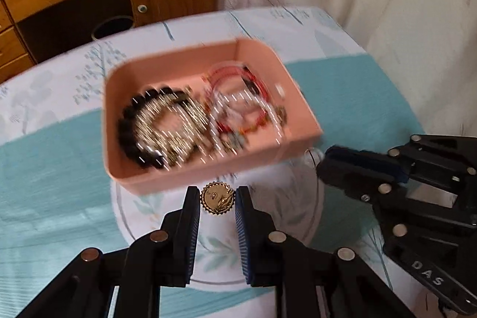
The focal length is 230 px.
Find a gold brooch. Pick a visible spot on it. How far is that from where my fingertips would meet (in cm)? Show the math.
Where the fingertips would meet: at (212, 196), depth: about 13.1 cm
Gold brooch: at (217, 202), depth: about 12.3 cm
Ahead = object depth - fingertip depth = 12.3 - 13.1 = -0.8 cm
Right of the fingertips: about 0.2 cm
Down from the fingertips: about 0.2 cm
Total distance = sqrt(ahead^2 + right^2 + down^2) = sqrt((-0.8)^2 + 0.2^2 + 0.2^2) = 0.8 cm
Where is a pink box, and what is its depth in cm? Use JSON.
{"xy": [156, 178], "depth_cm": 16.0}
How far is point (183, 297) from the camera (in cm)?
15.1
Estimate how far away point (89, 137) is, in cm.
21.7
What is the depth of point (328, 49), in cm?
30.9
